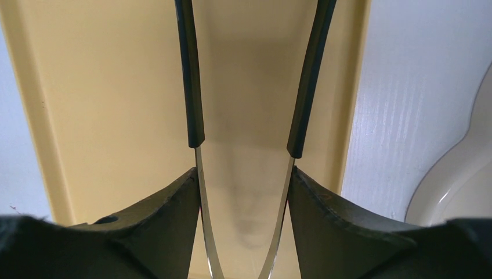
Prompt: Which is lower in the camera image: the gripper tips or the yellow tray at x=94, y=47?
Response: the gripper tips

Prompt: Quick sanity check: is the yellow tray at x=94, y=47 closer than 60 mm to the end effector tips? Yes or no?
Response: no

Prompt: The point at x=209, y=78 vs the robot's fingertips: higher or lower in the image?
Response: higher

